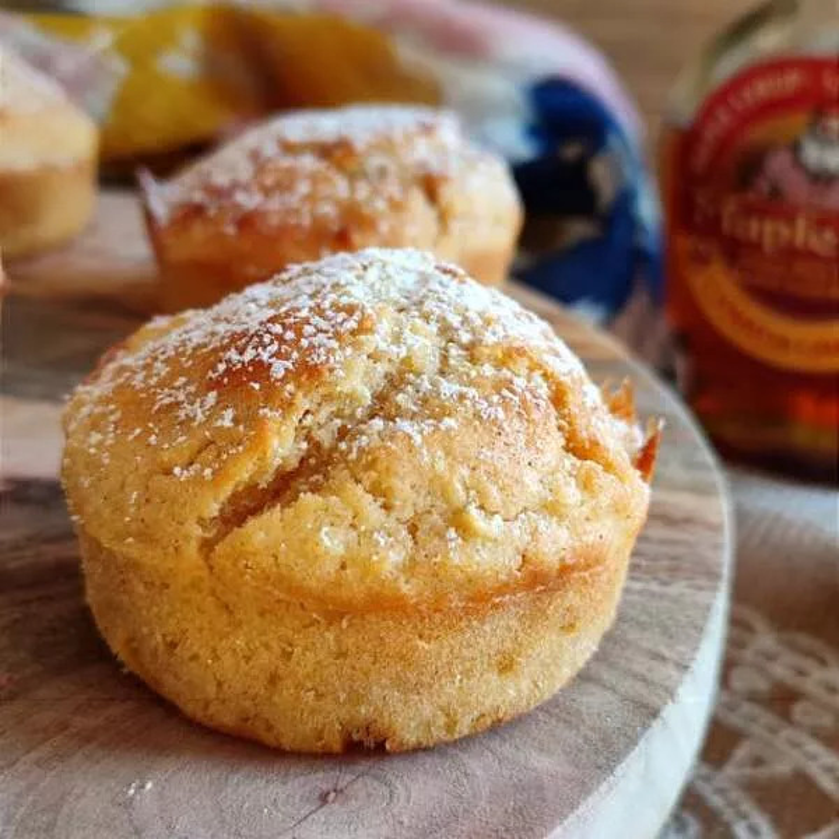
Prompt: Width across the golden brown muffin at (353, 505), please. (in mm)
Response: 78 mm

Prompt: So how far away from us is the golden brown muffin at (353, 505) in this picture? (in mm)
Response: 245 mm

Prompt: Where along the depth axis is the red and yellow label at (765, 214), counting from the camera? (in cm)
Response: 38.4 cm

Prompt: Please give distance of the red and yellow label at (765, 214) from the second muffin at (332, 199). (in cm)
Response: 9.4 cm

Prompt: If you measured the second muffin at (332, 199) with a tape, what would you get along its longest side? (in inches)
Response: 2.8 in

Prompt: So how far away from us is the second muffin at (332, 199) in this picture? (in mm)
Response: 350 mm

